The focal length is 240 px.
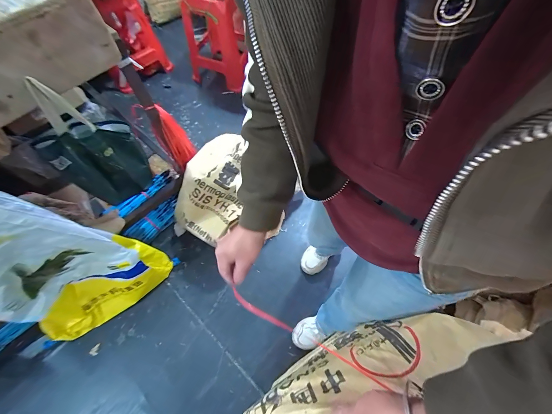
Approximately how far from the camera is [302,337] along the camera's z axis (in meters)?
0.902

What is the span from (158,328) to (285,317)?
53.6 cm

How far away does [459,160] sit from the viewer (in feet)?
0.401

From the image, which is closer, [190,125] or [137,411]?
[137,411]

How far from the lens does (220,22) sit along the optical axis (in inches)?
52.75

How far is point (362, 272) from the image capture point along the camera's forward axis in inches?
20.27

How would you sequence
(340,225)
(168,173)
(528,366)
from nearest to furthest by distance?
(528,366) → (340,225) → (168,173)

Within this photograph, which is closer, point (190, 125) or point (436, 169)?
point (436, 169)

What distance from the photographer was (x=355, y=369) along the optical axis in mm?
357

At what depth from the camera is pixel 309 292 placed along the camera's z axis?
3.419 ft

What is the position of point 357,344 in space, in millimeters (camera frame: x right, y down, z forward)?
(140, 236, 409)

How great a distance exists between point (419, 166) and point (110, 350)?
4.162ft

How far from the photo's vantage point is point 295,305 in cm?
101.5

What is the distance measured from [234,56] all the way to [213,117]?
1.260 ft

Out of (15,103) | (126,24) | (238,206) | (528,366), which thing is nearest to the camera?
(528,366)

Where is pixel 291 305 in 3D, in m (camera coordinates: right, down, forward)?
(0.065, 0.420, 1.010)

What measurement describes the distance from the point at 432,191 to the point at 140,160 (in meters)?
0.828

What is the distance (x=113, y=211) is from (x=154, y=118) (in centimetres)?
51.4

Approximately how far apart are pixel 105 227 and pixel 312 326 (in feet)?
2.955

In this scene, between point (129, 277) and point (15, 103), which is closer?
point (15, 103)

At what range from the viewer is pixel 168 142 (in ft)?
2.789

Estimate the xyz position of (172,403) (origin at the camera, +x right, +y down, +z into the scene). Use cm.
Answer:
(-39.0, 74.1, 89.9)

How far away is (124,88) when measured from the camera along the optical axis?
165.2 centimetres
